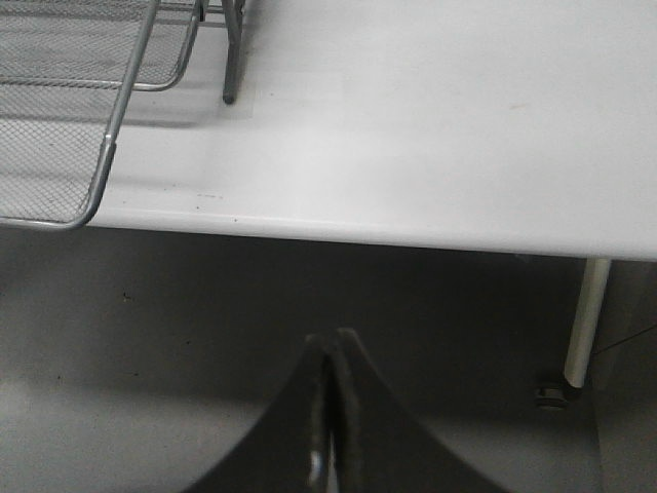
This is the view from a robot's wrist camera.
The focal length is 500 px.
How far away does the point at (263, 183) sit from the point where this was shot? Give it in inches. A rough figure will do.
16 inches

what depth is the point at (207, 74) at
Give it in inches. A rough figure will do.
18 inches

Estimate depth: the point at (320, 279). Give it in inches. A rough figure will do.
47 inches

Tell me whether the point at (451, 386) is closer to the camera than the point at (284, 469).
no

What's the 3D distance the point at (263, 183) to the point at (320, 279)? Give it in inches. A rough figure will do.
32 inches

